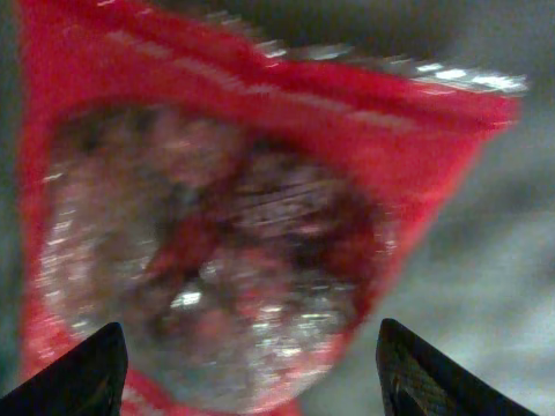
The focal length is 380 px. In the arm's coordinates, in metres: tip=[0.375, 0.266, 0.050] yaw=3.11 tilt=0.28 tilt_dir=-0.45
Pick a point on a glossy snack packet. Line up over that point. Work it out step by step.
Glossy snack packet: at (242, 171)
Where the gripper would land: (274, 285)
Offset right in the picture ≈ -0.005 m
Offset up in the picture ≈ 0.042 m
Picture right, in the arm's axes = (cos(yaw), sin(yaw)) = (cos(3.11), sin(3.11)) = (-1.000, 0.032)
Picture up, in the arm's axes = (-sin(yaw), cos(yaw)) = (-0.032, -1.000)
Move = offset right × picture right + offset up × picture up = -0.005 × (-1.000, 0.032) + 0.042 × (-0.032, -1.000) = (0.004, -0.042) m
Goal = tip + move = (0.375, 0.266) + (0.004, -0.042) = (0.379, 0.224) m
Distance to move = √(0.004² + (-0.042)²) = 0.042 m
Lined up before moving (within 0.02 m)? 0.042 ≥ 0.02, so no
